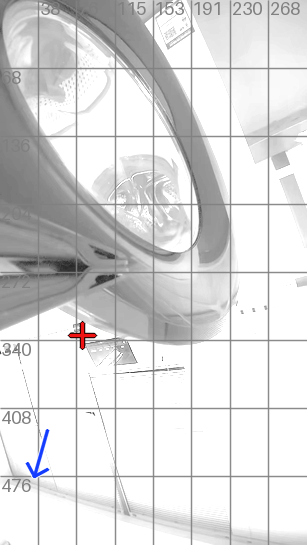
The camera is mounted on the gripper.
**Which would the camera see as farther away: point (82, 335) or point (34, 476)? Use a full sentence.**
Given point (82, 335) and point (34, 476), the farther one from the lens is point (34, 476).

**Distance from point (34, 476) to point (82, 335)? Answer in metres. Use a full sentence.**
The Euclidean distance from point (82, 335) to point (34, 476) measures 2.59 meters.

